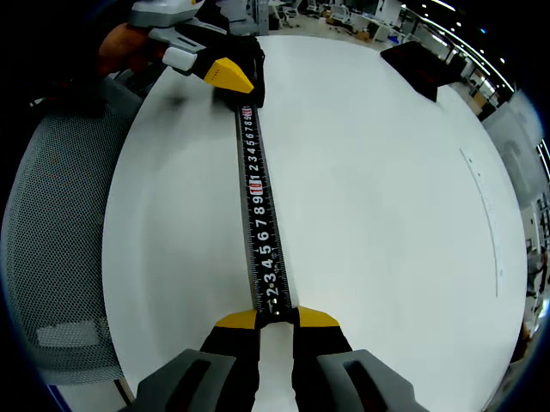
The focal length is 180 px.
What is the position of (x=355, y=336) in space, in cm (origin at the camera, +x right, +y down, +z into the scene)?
(6.5, 9.9, 11.8)

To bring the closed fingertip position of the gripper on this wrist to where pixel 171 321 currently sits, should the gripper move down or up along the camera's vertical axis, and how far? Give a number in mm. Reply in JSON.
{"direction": "down", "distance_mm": 26}

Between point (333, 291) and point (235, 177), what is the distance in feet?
0.416

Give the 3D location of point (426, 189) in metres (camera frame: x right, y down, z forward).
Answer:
(0.178, -0.035, 0.161)

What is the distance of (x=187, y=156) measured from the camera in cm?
16.3

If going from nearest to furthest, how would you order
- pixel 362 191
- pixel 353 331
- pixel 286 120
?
1. pixel 353 331
2. pixel 362 191
3. pixel 286 120

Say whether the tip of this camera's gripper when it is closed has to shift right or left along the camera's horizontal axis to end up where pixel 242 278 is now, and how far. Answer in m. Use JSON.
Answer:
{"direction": "left", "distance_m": 0.030}

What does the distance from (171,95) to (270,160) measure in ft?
0.705

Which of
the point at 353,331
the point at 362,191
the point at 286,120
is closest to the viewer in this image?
the point at 353,331

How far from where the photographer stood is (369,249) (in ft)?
0.460

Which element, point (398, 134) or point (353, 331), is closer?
point (353, 331)

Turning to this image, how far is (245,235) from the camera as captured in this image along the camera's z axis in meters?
0.130

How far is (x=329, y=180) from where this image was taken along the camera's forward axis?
157mm

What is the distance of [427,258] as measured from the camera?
0.138m

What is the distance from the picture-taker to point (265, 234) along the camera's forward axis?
0.397 ft

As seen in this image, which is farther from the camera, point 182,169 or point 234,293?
point 182,169

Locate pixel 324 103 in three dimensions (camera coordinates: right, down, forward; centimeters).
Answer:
(5.9, -14.5, 19.0)

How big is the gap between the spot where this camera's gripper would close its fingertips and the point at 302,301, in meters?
0.016

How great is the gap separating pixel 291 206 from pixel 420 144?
0.708 ft

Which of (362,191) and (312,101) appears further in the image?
(312,101)

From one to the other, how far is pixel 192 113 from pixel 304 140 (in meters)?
0.146

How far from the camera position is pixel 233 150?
16.5 centimetres

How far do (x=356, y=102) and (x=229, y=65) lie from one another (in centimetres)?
17.1

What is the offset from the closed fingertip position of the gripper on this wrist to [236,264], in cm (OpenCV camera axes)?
(-3.5, -2.6, 0.9)

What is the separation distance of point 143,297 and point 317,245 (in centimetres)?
16.3

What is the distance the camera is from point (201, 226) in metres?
0.142

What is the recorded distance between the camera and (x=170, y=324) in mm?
116
